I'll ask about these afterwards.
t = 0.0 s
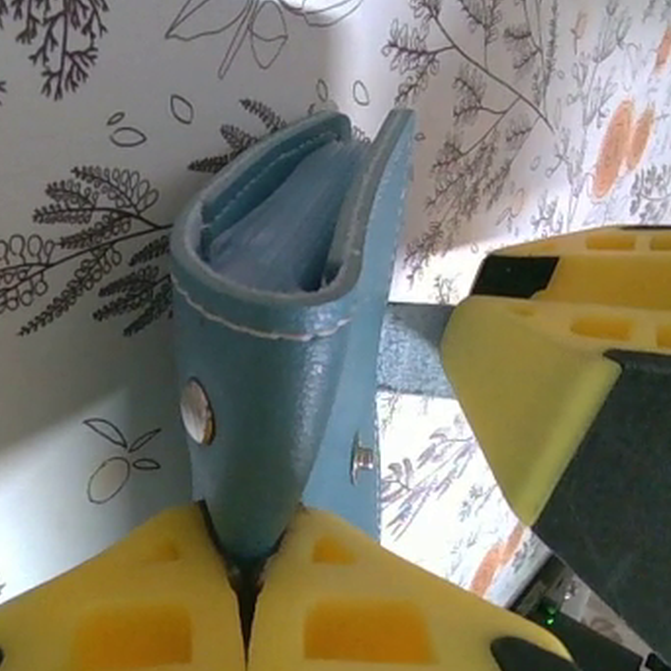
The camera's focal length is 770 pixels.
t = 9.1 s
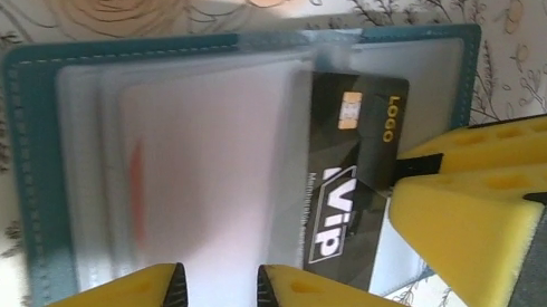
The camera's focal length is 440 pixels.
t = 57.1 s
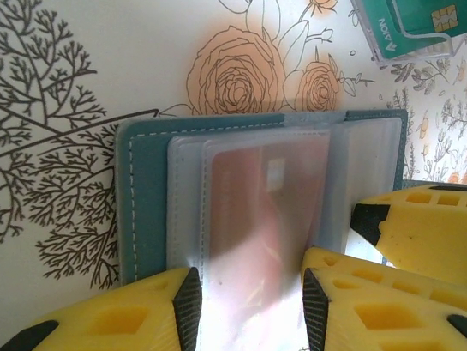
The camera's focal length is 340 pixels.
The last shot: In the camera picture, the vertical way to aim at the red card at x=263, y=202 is up.
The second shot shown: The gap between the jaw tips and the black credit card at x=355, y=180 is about 6.3 cm.
